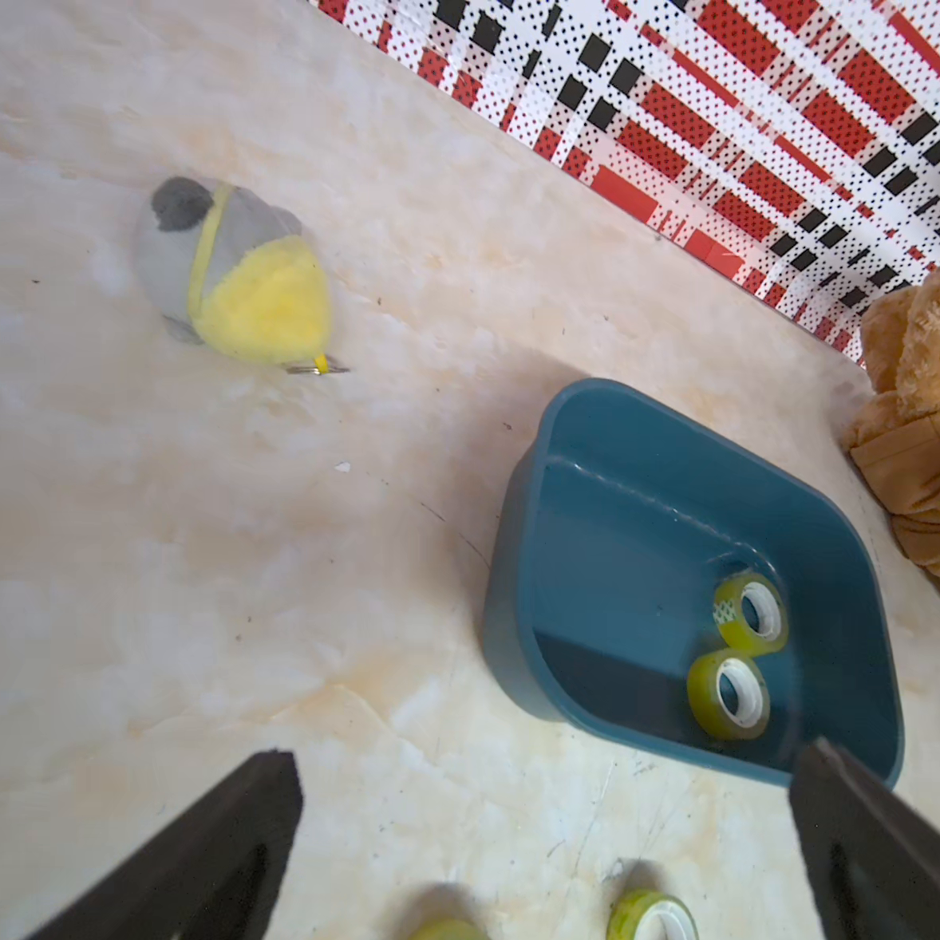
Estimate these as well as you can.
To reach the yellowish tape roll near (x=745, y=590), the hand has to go right.
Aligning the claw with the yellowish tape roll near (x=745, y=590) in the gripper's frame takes 132 mm to the right and 134 mm down.
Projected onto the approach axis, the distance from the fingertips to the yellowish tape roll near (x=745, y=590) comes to 218 mm.
